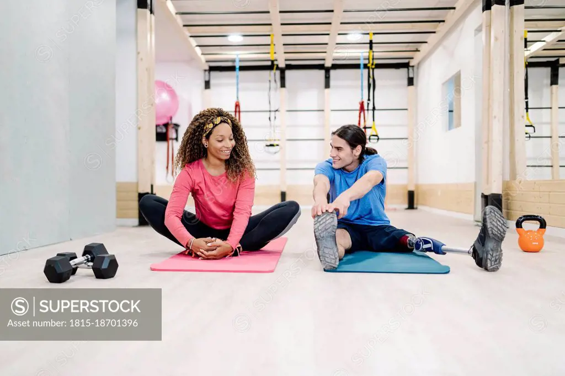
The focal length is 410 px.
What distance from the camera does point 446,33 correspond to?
5.51m

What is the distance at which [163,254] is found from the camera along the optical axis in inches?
94.8

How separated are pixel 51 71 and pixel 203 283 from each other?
2.00m

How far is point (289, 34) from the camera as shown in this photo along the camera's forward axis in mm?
5684

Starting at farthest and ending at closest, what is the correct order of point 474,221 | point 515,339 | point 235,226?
point 474,221 → point 235,226 → point 515,339

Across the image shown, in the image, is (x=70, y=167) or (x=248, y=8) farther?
(x=248, y=8)

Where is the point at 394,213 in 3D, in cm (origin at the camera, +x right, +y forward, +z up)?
(163, 598, -37)

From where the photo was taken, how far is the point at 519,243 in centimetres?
252

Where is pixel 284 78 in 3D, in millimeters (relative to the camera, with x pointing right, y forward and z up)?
(42, 6930, 1857)

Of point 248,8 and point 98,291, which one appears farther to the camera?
point 248,8

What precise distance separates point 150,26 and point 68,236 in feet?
8.24

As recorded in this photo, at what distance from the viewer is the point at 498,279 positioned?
5.70 feet

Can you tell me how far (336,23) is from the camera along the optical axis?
499 cm

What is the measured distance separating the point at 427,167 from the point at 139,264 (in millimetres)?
5327

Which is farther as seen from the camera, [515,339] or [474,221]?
[474,221]

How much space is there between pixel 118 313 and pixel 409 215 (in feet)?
15.9

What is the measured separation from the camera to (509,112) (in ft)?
12.4

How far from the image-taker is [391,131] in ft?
23.0

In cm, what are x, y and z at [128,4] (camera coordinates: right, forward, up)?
(-161, 429, 193)

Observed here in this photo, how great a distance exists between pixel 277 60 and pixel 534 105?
4.03 metres

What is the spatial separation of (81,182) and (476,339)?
9.54 feet

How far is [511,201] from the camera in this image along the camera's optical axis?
3693mm

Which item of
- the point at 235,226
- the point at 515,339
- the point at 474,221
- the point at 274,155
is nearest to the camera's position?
the point at 515,339
